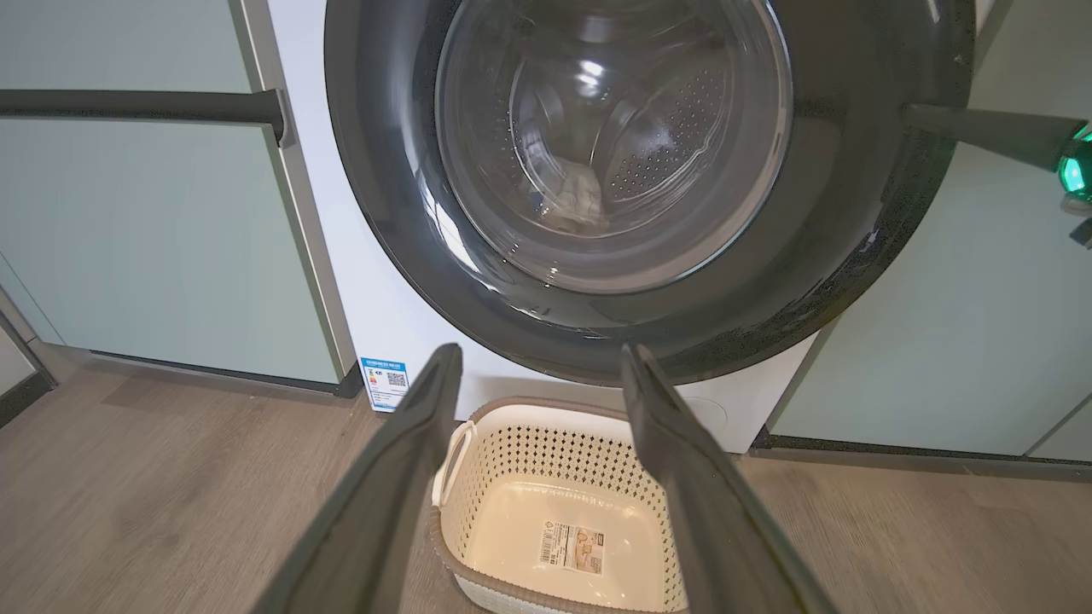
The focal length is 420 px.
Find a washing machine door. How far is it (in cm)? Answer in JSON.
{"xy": [384, 214], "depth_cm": 43.6}
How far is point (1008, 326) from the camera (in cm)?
46.5
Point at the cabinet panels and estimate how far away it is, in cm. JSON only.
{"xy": [146, 256], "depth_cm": 54.4}
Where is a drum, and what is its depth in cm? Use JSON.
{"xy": [665, 146], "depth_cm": 40.6}
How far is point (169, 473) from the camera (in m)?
0.63
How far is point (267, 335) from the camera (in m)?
0.61
